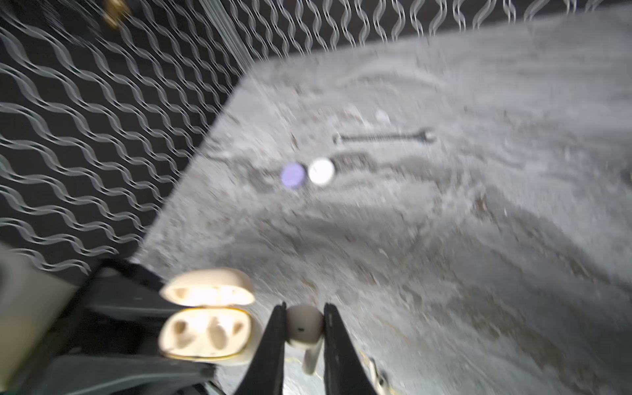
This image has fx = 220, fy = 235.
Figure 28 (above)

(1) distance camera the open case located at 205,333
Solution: roughly 12.0cm
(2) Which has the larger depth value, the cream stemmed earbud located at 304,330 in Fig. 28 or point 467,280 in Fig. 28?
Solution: point 467,280 in Fig. 28
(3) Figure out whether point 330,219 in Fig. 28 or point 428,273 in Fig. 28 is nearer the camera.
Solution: point 428,273 in Fig. 28
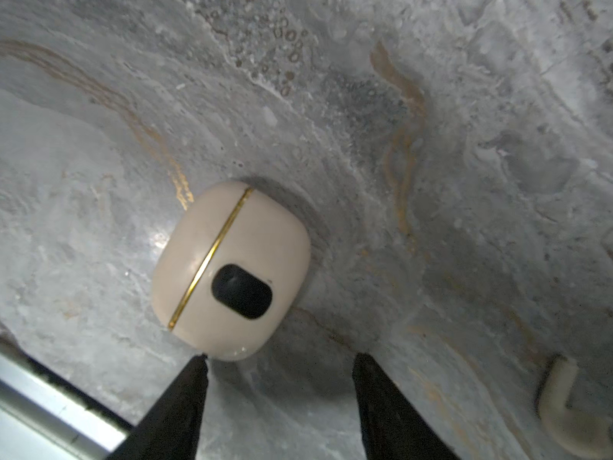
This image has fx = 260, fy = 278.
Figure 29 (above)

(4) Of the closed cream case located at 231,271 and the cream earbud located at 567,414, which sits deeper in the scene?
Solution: the cream earbud
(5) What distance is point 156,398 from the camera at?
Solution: roughly 10.2cm
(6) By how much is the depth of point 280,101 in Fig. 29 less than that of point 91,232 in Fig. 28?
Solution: 38.9cm
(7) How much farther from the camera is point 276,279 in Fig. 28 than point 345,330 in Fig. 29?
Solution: 25.1cm
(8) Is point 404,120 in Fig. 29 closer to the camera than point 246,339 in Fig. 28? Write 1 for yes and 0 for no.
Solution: 1
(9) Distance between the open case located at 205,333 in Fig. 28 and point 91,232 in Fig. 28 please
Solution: roughly 55.2cm
